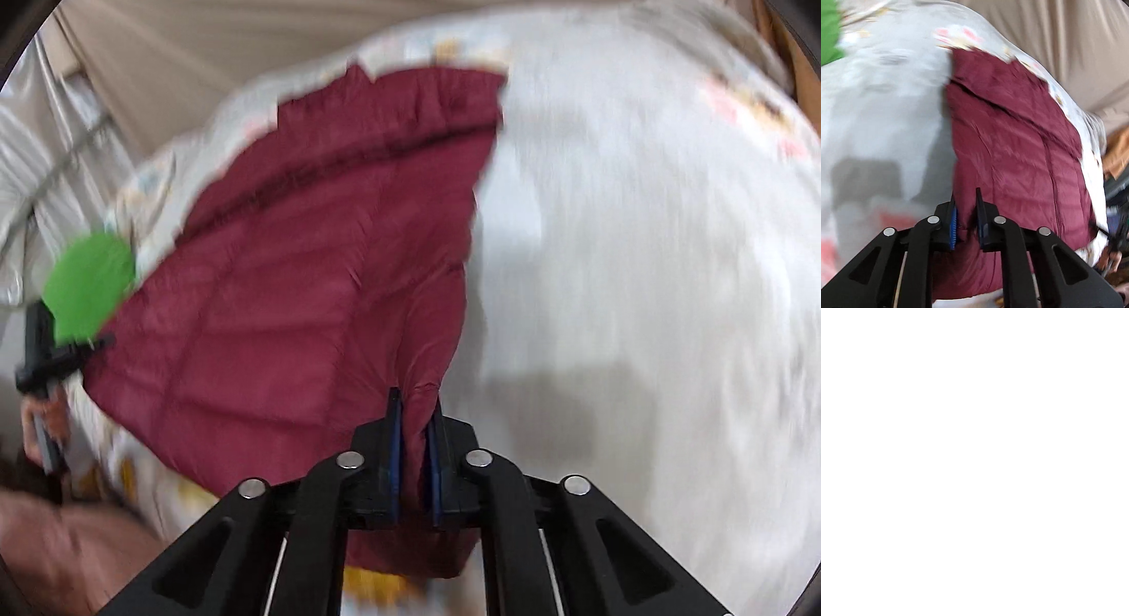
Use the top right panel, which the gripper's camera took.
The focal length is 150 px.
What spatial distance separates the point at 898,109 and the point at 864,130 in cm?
5.9

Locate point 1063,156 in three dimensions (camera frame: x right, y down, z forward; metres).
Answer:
(0.215, 0.005, 0.307)

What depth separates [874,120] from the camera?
6.12 inches

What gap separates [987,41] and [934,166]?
0.57 meters

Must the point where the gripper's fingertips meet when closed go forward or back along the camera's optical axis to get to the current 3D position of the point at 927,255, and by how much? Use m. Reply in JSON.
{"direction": "back", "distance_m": 0.085}

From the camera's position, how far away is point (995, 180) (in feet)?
0.53

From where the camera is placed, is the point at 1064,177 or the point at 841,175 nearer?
the point at 841,175

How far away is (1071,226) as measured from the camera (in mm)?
203

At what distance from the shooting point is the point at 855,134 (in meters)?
0.14

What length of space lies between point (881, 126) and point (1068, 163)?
1.250 ft

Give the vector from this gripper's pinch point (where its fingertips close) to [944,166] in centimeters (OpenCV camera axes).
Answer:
(-2.9, -1.9, 5.3)

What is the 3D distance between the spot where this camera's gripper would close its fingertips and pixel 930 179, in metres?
0.06

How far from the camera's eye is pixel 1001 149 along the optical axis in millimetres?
188

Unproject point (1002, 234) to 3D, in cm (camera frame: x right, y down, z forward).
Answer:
(1.4, 3.9, 6.3)

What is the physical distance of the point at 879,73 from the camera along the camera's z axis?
0.601ft

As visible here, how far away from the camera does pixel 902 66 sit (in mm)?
219

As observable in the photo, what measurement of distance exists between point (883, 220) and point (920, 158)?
8.8 cm

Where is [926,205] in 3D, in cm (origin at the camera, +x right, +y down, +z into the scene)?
(-5.4, 5.8, 15.1)

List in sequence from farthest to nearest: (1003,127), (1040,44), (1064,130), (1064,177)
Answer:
(1040,44), (1064,130), (1064,177), (1003,127)

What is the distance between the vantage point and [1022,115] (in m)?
0.25

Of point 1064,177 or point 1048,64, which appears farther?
point 1048,64

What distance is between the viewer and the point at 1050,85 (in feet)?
1.83

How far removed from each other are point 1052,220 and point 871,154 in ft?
0.85

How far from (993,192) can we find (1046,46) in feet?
2.37

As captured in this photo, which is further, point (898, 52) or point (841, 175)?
point (898, 52)

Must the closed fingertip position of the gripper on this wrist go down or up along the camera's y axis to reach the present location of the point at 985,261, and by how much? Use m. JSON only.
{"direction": "down", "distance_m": 0.074}

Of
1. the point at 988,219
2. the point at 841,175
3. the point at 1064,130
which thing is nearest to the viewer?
the point at 988,219
